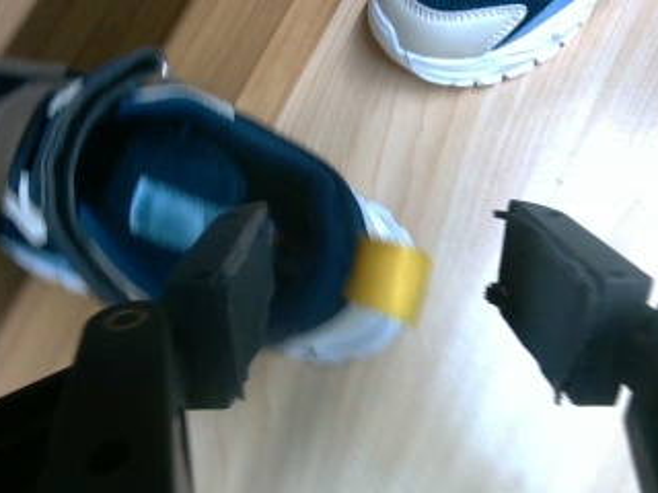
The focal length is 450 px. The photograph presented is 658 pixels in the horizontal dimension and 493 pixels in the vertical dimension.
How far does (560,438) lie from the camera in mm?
195

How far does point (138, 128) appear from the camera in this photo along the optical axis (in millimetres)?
186

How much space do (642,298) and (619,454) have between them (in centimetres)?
16.6

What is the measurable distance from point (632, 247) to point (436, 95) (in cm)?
12.3

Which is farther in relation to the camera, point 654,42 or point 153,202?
point 654,42

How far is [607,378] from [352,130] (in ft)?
0.601

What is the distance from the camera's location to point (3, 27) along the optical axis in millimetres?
272

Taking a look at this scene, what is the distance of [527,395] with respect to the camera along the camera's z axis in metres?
0.200

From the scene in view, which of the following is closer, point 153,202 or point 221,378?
point 221,378

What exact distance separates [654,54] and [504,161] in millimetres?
97

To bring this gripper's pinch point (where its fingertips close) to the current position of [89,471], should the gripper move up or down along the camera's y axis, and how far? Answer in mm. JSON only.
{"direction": "down", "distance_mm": 30}

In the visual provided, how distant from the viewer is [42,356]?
232 mm

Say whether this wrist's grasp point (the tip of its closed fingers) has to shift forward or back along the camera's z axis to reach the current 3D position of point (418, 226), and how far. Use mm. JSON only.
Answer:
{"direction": "forward", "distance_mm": 114}

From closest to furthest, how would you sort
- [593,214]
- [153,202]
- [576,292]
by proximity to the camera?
[576,292], [153,202], [593,214]

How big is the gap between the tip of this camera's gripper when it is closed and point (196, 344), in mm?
50

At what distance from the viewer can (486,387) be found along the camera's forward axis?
0.667ft

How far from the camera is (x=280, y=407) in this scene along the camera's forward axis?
21.5 cm

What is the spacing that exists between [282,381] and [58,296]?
12.4 centimetres

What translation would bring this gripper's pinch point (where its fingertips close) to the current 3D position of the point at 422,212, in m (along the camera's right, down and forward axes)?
(0.035, -0.012, 0.115)

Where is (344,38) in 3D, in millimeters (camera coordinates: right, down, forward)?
(9, -115, 244)

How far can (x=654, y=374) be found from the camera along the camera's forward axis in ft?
0.222

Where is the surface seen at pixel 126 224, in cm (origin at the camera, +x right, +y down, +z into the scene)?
(-8.1, -0.9, 18.4)

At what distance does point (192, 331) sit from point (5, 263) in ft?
0.729

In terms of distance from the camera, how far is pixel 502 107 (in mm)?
225

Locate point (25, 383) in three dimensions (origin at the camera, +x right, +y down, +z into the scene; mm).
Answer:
(-151, 68, 231)

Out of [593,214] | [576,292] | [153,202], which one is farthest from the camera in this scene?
[593,214]

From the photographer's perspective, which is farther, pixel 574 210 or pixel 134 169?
pixel 574 210
